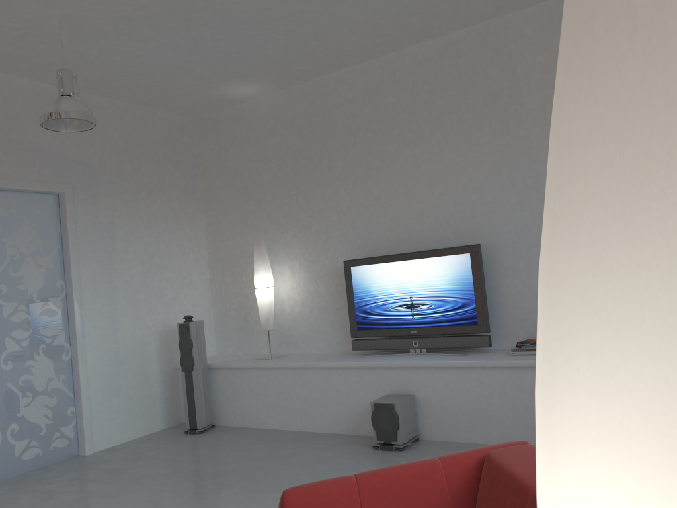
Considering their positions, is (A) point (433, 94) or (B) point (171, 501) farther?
(A) point (433, 94)

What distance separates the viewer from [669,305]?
0.25 metres

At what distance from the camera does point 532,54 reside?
16.1 ft

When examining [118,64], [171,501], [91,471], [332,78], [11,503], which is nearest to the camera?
[171,501]

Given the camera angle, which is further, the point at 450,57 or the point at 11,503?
the point at 450,57

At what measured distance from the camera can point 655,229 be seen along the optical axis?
26cm

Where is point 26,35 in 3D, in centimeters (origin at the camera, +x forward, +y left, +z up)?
(452, 240, 169)

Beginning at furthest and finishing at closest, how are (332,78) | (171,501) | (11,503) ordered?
(332,78)
(11,503)
(171,501)

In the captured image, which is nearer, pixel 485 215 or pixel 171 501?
pixel 171 501

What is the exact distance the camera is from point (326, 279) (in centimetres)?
608

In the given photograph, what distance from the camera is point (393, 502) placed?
199 centimetres

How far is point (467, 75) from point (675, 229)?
5317mm

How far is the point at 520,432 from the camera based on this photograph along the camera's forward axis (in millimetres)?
4421

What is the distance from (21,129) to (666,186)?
234 inches

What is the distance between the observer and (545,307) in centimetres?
36

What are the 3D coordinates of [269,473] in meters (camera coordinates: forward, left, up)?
(4.37, 0.51, -1.64)

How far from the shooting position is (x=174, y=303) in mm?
6525

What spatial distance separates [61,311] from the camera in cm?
550

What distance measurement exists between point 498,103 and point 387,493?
393 cm

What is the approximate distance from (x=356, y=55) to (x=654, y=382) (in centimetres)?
568

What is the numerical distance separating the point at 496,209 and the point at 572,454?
16.3 feet

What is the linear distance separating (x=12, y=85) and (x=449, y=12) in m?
3.89

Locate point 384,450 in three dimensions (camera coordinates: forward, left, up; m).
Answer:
(4.68, -0.37, -1.56)
